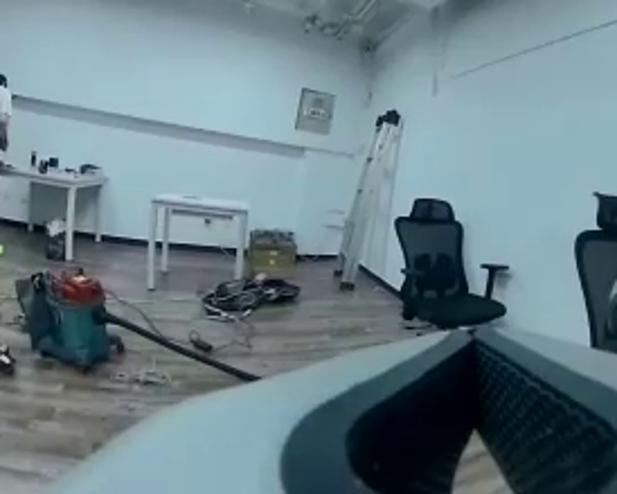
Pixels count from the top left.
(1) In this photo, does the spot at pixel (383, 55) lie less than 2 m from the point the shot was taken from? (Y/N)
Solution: N
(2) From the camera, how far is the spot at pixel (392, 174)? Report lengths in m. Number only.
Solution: 3.59
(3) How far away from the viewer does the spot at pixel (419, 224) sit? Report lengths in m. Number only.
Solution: 2.36
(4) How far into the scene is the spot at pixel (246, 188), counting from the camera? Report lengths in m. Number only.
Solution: 4.52
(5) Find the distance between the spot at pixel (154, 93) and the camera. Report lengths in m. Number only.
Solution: 4.03
